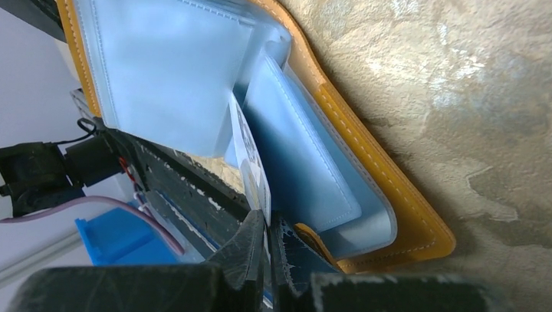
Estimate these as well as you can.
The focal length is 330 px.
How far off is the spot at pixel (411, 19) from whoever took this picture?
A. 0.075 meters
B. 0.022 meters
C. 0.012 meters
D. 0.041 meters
A.

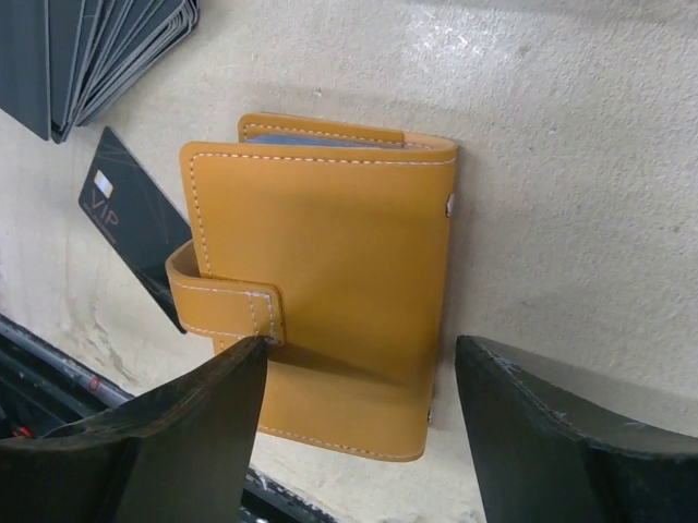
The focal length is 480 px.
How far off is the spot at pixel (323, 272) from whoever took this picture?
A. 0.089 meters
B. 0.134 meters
B.

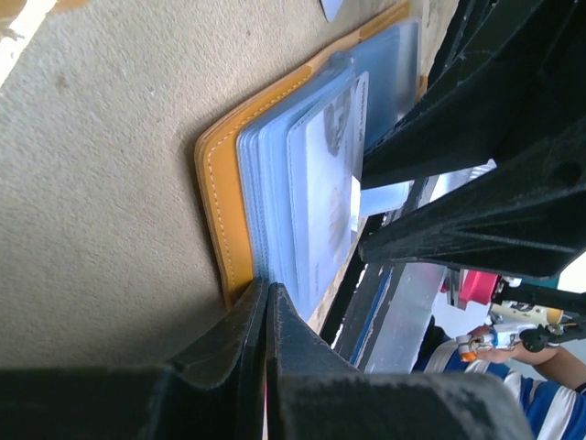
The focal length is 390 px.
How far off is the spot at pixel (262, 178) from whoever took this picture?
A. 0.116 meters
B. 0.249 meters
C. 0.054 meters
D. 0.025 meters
A.

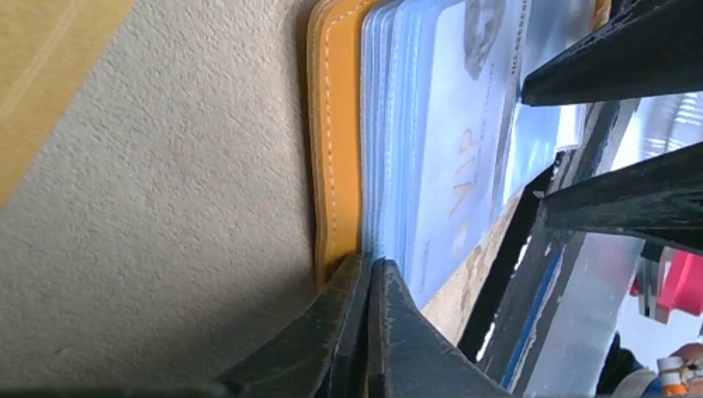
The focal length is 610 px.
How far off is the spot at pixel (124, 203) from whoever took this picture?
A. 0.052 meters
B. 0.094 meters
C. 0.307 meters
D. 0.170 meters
B.

